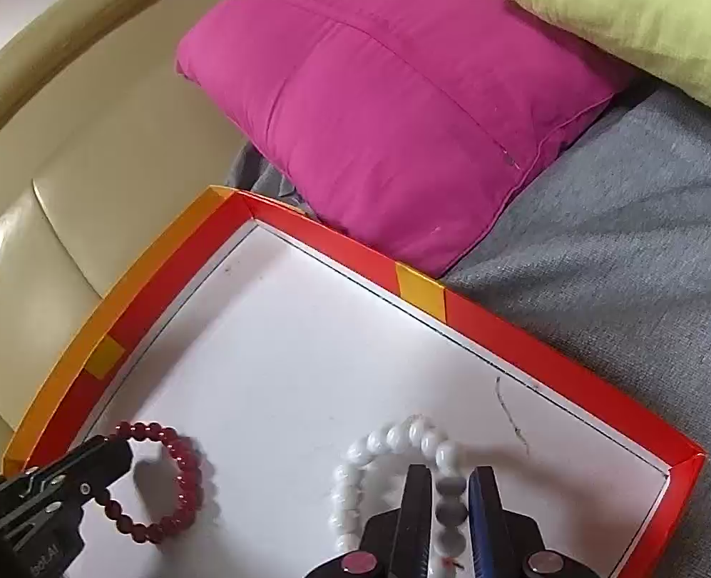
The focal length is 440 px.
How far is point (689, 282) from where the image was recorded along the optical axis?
6.44 inches

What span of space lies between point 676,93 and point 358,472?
315 mm

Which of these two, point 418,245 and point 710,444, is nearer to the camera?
point 710,444

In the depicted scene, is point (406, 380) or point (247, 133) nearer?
point (406, 380)

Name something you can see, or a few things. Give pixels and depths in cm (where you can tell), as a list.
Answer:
- white bead bracelet (377, 442)
- red-rimmed white tray (550, 353): 13.6 cm

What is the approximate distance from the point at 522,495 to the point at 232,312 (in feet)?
0.566

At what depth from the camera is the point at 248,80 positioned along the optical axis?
31.6cm

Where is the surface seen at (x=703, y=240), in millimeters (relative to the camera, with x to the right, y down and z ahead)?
(174, -34, 173)

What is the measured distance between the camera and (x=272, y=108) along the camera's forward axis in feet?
1.001

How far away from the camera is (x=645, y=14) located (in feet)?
0.552

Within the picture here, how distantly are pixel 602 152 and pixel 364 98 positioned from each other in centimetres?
16.1

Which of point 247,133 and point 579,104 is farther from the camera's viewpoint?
point 247,133

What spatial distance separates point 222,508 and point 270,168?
340 millimetres

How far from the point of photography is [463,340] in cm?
17.4

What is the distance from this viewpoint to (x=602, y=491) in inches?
4.84

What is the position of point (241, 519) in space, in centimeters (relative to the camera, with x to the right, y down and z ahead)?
(-5.2, 9.3, 16.2)

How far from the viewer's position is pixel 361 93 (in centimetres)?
27.1

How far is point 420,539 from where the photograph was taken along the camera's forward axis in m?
0.078
